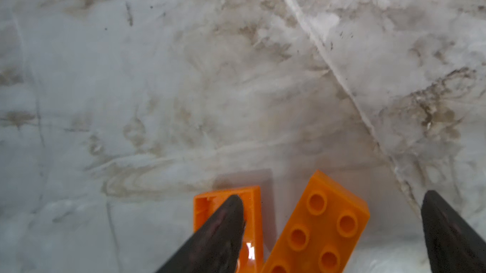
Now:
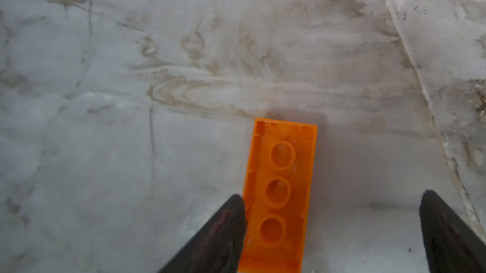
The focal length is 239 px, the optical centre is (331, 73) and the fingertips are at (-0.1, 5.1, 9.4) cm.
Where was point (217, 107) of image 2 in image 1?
[167, 188]
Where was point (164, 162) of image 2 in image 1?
[127, 254]
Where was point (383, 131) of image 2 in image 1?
[329, 171]
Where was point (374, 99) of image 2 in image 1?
[315, 140]
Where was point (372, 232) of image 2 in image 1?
out of view
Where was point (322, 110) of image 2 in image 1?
[265, 165]
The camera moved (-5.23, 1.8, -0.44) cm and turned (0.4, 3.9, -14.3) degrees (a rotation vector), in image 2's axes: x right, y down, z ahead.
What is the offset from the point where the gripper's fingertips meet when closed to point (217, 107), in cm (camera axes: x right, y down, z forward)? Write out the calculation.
Match in image 1: (167, 188)
Lens distortion: small
Corrected for the turn = (167, 188) rotated by (-0.4, -3.9, 14.3) degrees = (116, 148)
Disparity in x = 116 − 217 = -101 px
Pixels from centre = 116 − 331 = -215 px
Depth = (focal length × move right − pixels from centre × move ahead) / disparity = (239 × (-5.23) − (-215) × (-0.44)) / (-101) = (-1249.97 − 94.6) / (-101) = -1344.57 / (-101) = 13.3 cm
Right of the camera = (x − centre x) × depth / focal length = (217 − 331) × 13.3 / 239 = -6.3 cm
Down from the camera = (y − centre y) × depth / focal length = (107 − 73) × 13.3 / 239 = 1.9 cm
Offset = (right, down, depth) − fingertips = (-6.3, 1.9, 13.3) − (-0.1, 5.1, 9.4) = (-6.2, -3.2, 3.9) cm
Between the fingers? no
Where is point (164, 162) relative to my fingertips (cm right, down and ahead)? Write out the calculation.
Match in image 1: (127, 254)
Lens distortion: small
Corrected for the turn = (127, 254) rotated by (-0.4, -3.9, 14.3) degrees = (53, 207)
Disparity in x = 53 − 164 = -111 px
Pixels from centre = 53 − 331 = -278 px
Depth = (focal length × move right − pixels from centre × move ahead) / disparity = (239 × (-5.23) − (-278) × (-0.44)) / (-111) = (-1249.97 − 122.32) / (-111) = -1372.29 / (-111) = 12.4 cm
Right of the camera ≈ -8.7 cm
Down from the camera ≈ 4.3 cm
Offset = (right, down, depth) − fingertips = (-8.7, 4.3, 12.4) − (-0.1, 5.1, 9.4) = (-8.6, -0.8, 3.0) cm
Between the fingers? no
